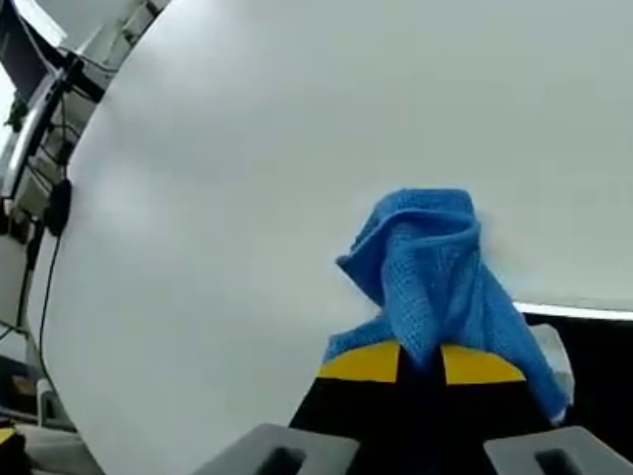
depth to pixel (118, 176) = 354 millimeters.
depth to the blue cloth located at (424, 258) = 100 millimeters.
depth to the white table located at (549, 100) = 136 millimeters.
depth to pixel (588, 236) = 111 millimeters.
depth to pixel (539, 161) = 131 millimeters.
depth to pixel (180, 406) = 197 millimeters.
